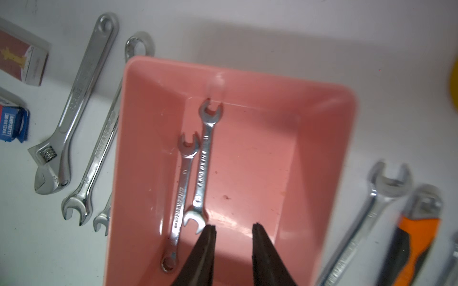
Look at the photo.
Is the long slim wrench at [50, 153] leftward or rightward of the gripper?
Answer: left
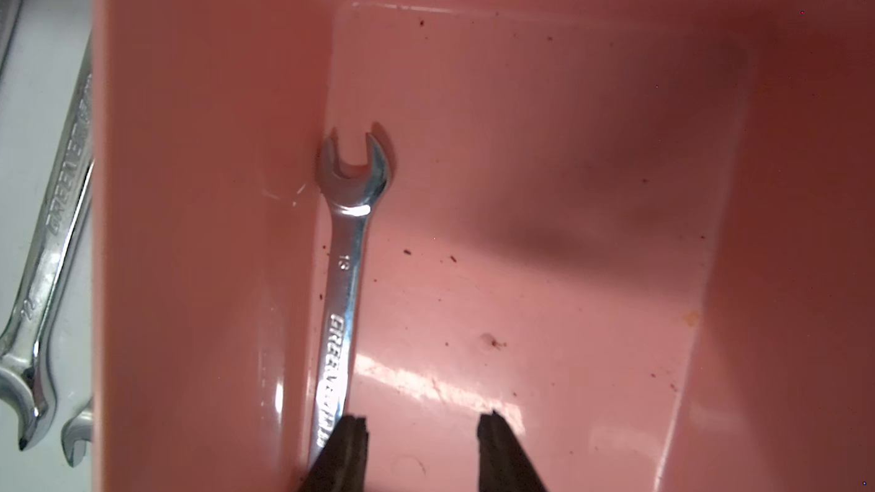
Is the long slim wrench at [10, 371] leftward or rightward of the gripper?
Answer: left
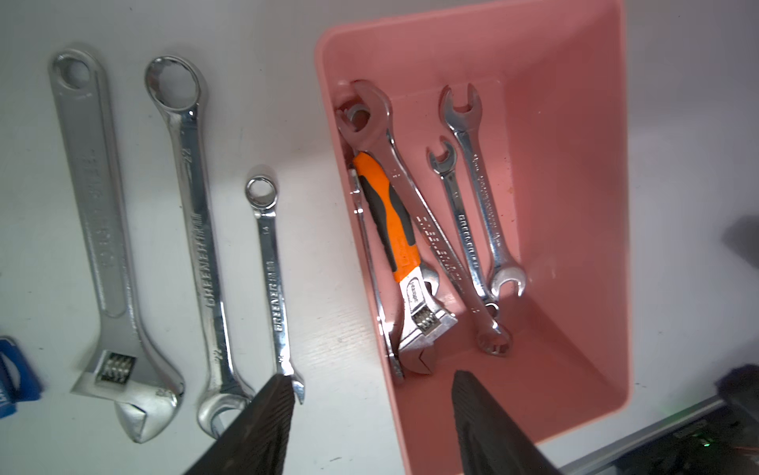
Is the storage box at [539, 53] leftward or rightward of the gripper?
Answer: right
